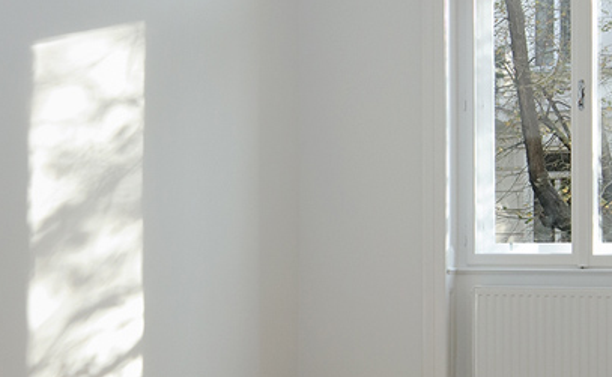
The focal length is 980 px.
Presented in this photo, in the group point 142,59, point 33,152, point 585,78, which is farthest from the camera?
point 585,78

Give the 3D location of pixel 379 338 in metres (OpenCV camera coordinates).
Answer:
(0.37, 0.76, 5.02)

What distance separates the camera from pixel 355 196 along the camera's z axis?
5096 millimetres

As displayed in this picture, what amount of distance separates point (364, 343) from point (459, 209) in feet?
2.74

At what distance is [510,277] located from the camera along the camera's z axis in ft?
16.3

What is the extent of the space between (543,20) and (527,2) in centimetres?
13

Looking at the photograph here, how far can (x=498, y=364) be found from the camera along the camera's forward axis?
4.84 m

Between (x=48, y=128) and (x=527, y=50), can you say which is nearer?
(x=48, y=128)

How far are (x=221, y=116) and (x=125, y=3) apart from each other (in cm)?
86

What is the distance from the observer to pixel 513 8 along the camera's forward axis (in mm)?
5018

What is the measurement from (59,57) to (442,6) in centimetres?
219

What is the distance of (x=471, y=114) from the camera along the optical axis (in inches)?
198

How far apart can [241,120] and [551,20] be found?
164 centimetres

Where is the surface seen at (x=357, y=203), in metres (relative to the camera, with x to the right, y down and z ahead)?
(0.26, 0.08, 5.09)

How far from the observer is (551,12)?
4.94 metres

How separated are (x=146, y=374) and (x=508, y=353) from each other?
185 cm

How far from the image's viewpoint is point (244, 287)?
4.66 meters

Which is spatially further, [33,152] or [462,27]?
[462,27]

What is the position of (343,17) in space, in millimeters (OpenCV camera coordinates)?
(196, -900, 5124)

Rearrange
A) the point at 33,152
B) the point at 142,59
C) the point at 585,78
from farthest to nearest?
the point at 585,78 > the point at 142,59 > the point at 33,152

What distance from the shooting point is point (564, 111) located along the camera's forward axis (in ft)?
16.1

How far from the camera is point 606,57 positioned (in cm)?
483
